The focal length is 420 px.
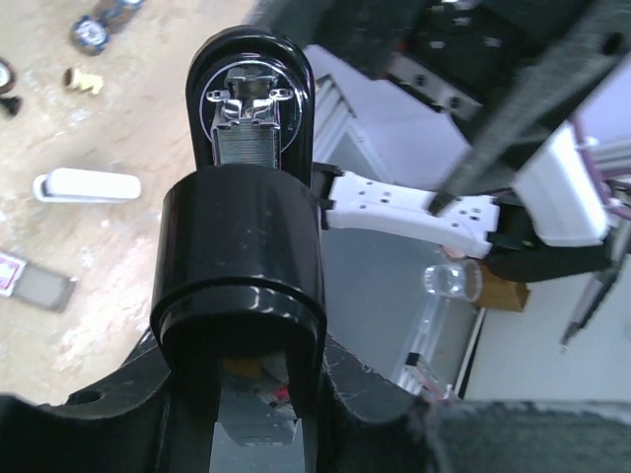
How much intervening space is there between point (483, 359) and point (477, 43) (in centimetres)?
280.8

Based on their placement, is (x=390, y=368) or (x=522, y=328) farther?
(x=522, y=328)

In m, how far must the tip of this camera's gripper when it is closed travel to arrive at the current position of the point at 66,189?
0.357

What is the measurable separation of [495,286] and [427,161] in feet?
6.890

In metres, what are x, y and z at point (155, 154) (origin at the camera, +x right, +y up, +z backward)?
(-0.211, 0.108, -0.541)

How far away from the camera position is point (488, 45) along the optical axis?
192mm

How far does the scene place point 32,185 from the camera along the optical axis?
43.4 centimetres

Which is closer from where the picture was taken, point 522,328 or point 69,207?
point 69,207

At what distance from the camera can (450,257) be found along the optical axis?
1.051 metres

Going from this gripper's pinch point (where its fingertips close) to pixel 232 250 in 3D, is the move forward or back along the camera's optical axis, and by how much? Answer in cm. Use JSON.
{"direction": "back", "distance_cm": 6.2}

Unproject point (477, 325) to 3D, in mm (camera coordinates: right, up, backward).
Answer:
(1065, -591, -2879)

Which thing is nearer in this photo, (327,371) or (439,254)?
(327,371)

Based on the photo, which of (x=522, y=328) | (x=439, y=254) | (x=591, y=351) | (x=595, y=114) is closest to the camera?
(x=595, y=114)

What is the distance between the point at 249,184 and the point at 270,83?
3.1 cm

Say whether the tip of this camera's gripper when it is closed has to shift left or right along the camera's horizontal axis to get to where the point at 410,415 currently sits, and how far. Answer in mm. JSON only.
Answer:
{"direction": "right", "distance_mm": 27}

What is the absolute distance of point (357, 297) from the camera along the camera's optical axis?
804 millimetres

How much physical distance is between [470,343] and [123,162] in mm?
2717

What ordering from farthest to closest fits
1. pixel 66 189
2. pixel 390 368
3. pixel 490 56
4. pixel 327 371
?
pixel 390 368
pixel 66 189
pixel 490 56
pixel 327 371

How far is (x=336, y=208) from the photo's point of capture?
1.735 feet

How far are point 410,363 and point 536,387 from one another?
188.5 centimetres

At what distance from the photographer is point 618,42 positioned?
0.151 m

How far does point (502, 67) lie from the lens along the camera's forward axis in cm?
19.5

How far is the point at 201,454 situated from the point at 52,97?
0.501 metres

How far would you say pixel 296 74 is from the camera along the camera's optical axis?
0.113m

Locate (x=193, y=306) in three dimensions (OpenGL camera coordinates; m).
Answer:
(-0.024, -0.014, -0.080)

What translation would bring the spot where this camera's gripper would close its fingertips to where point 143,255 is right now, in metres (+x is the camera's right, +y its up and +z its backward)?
(-0.199, 0.001, -0.373)

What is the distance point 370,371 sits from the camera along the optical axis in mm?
86
